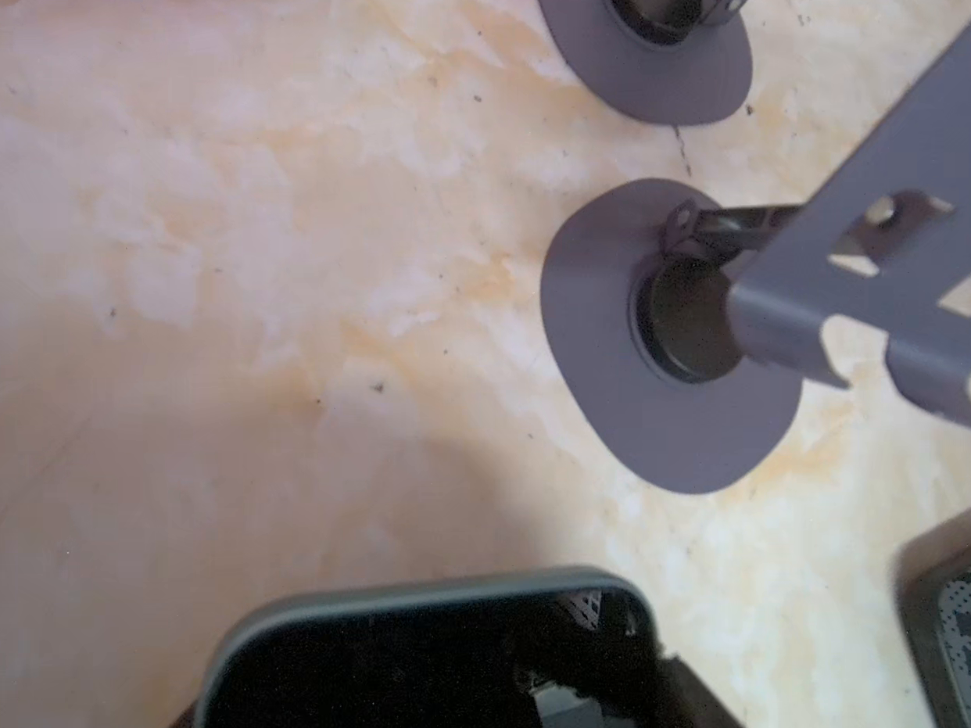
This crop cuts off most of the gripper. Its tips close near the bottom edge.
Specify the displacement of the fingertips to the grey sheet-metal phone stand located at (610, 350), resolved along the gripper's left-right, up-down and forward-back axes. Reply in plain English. 43 mm right, 34 mm up and 67 mm forward, gripper frame.
